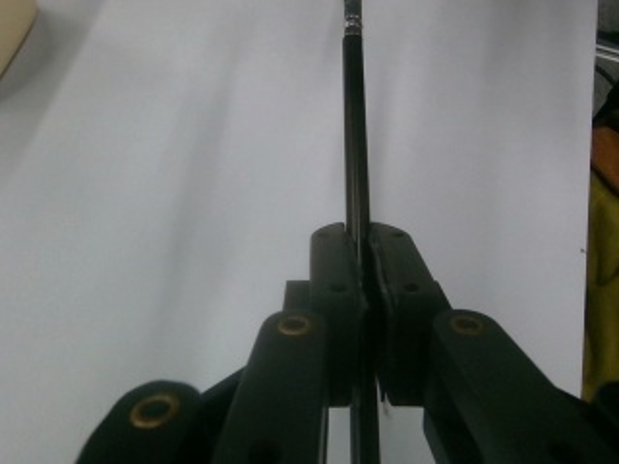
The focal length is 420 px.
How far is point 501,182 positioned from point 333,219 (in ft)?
0.304

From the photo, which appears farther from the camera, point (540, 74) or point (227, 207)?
point (540, 74)

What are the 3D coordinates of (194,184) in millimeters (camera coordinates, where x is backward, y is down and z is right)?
(-202, -23, -55)

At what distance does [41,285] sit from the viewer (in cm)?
18.0

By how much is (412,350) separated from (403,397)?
0.010 metres

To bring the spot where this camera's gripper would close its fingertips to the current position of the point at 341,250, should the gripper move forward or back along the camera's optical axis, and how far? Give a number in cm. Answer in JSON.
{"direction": "back", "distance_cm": 1.7}

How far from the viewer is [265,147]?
0.698 ft

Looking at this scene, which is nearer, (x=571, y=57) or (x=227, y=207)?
(x=227, y=207)

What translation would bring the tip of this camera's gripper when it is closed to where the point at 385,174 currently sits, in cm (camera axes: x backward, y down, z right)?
(-10.0, -3.7, 2.7)

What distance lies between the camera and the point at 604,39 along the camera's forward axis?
3.846 feet

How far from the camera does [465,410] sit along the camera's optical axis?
0.193 feet

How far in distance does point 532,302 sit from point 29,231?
0.762 feet

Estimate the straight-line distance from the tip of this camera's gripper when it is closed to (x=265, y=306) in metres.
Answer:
0.082

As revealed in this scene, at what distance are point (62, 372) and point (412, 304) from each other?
0.510 ft

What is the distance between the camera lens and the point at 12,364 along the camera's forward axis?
6.63 inches

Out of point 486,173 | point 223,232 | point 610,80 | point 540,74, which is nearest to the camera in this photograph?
point 223,232

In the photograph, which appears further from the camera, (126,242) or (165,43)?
(165,43)

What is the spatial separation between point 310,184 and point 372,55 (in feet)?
0.301

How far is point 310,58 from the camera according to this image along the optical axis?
0.771 feet

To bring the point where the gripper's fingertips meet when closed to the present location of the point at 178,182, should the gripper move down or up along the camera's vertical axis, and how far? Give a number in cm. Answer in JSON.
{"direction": "up", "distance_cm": 3.1}

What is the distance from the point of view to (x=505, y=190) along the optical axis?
0.216 m

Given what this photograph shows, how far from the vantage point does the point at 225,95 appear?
22.1 centimetres

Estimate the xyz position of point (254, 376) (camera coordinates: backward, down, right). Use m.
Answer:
(-0.061, 0.021, -0.008)

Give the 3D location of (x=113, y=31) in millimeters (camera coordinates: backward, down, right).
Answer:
(-230, -109, -107)

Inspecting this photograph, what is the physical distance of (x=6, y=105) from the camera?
20.8cm

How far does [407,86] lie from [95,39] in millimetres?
171

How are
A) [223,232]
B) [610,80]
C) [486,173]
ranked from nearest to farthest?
1. [223,232]
2. [486,173]
3. [610,80]
